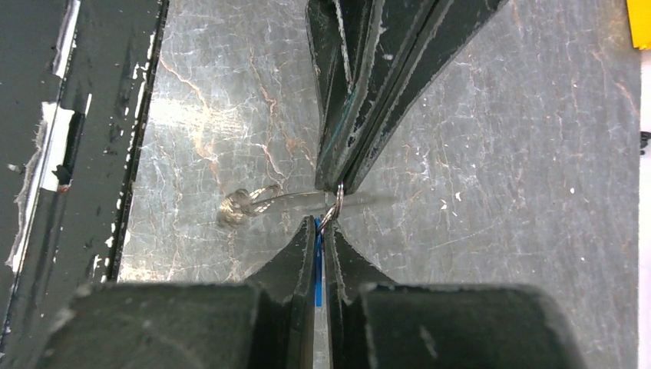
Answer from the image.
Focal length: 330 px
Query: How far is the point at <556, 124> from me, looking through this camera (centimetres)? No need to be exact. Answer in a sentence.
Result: The camera sees the point at <556, 124> at a depth of 47 cm.
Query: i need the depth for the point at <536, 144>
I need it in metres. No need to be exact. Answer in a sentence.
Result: The point at <536, 144> has a depth from the camera of 0.45 m.
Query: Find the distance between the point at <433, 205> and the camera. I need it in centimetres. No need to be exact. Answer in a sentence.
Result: The range from the camera to the point at <433, 205> is 39 cm.
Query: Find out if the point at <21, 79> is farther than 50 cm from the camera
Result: no
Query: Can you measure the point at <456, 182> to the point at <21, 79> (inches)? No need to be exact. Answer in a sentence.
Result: A straight line from the point at <456, 182> to the point at <21, 79> would be 17 in long.
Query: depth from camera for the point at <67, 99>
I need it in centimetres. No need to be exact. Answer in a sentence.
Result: The point at <67, 99> sits 28 cm from the camera.
